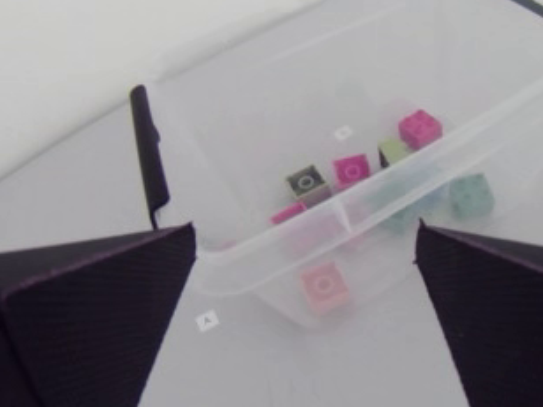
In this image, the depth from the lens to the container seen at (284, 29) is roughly 566 millimetres.
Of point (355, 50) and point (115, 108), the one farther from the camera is point (115, 108).
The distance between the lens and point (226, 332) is 321 millimetres.
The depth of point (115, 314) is 70 millimetres.
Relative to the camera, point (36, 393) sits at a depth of 47 millimetres.
